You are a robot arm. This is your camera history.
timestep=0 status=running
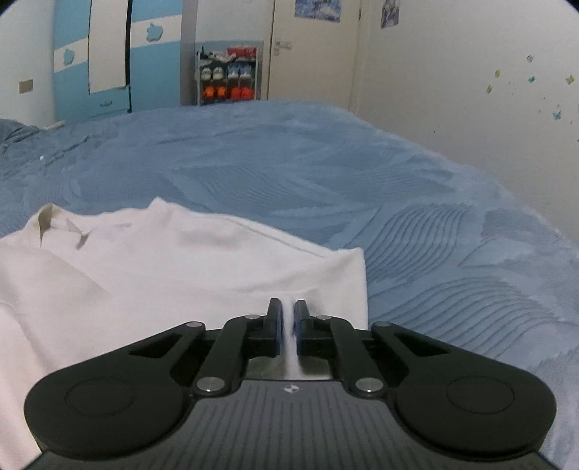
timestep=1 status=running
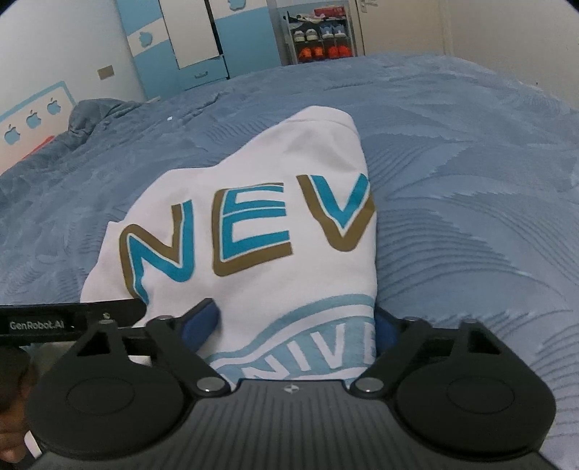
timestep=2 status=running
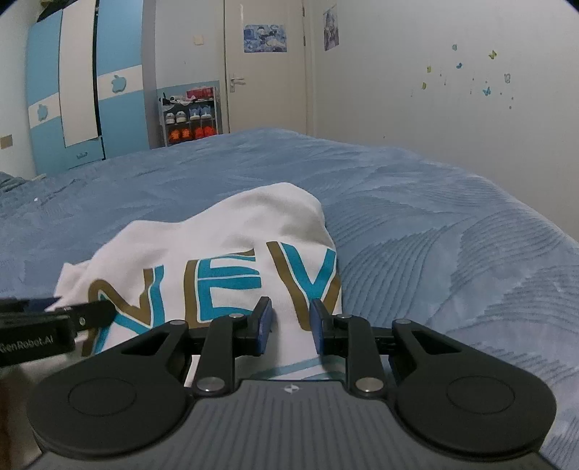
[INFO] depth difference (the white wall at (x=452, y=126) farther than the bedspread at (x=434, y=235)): 810 mm
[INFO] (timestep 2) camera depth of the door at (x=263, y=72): 2203 mm
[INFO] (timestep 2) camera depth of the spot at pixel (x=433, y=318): 147 mm
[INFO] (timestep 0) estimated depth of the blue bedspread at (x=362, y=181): 302 mm
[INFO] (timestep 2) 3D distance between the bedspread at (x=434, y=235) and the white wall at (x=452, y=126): 1155 mm
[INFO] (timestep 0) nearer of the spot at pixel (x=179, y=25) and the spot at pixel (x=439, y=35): the spot at pixel (x=439, y=35)
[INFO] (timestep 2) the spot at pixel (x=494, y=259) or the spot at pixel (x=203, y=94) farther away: the spot at pixel (x=203, y=94)
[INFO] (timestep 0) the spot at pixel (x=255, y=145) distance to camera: 418 mm
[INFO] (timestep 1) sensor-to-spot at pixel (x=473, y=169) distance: 191 mm
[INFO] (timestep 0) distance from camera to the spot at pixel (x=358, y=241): 213 mm
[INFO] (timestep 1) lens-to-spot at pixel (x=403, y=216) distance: 173 mm
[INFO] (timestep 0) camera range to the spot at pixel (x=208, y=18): 1629 mm
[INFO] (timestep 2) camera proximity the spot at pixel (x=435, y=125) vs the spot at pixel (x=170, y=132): the spot at pixel (x=435, y=125)
